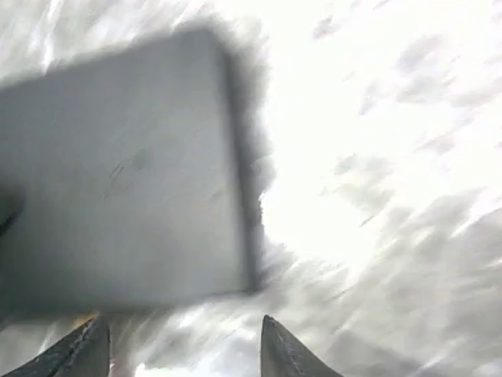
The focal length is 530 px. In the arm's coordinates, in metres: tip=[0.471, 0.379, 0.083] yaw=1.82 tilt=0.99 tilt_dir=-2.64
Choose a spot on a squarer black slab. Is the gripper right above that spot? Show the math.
Squarer black slab: at (114, 147)
Where the gripper would land: (247, 324)
Offset right in the picture: about -0.044 m
Offset up in the picture: about 0.067 m
Picture right, in the arm's axes = (cos(yaw), sin(yaw)) = (cos(1.82), sin(1.82)) = (-0.247, 0.969)
Picture up, in the arm's axes = (-sin(yaw), cos(yaw)) = (-0.969, -0.247)
Move = offset right * picture right + offset up * picture up = -0.044 * (-0.247, 0.969) + 0.067 * (-0.969, -0.247) = (-0.054, -0.059) m
New position = tip + move = (0.471, 0.379) + (-0.054, -0.059) = (0.417, 0.320) m
Length of the move = sqrt((-0.054)^2 + (-0.059)^2) = 0.080 m
Lined up (within 0.02 m)? 0.080 >= 0.02, so no
